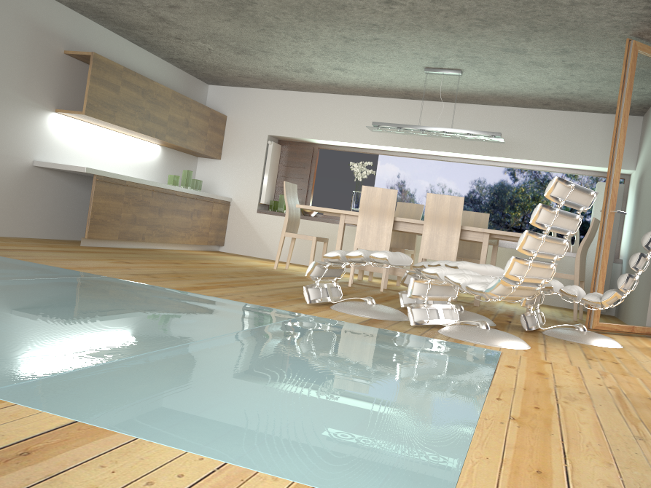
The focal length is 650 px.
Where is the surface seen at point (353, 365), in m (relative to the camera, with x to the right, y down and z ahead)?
(0.11, 0.47, 2.54)

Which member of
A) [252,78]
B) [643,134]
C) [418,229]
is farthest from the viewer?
[252,78]

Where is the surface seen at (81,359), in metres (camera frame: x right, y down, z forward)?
(-0.76, 0.36, 2.00)

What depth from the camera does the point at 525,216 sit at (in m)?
8.65

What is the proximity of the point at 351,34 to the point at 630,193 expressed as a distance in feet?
9.61

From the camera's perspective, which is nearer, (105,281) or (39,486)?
(39,486)

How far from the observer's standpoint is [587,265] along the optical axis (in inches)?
299

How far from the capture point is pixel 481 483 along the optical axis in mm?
1441

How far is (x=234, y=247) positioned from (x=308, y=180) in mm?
1465

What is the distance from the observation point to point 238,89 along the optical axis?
9.51 m

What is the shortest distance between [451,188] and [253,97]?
125 inches

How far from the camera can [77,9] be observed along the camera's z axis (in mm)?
6702

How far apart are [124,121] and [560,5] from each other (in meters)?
4.73

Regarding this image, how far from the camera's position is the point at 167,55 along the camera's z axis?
26.9ft

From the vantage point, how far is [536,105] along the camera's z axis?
8087 millimetres

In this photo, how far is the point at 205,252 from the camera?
8716 millimetres

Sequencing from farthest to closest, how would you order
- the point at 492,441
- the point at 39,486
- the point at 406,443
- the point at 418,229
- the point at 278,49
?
the point at 278,49 → the point at 418,229 → the point at 492,441 → the point at 406,443 → the point at 39,486

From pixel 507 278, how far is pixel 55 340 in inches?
95.6

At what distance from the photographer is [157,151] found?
28.4 feet

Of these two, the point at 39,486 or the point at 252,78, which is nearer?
the point at 39,486

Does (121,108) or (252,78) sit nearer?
(121,108)

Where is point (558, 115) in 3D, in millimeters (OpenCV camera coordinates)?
(2940, -1623, 8147)

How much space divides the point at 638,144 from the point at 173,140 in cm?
542
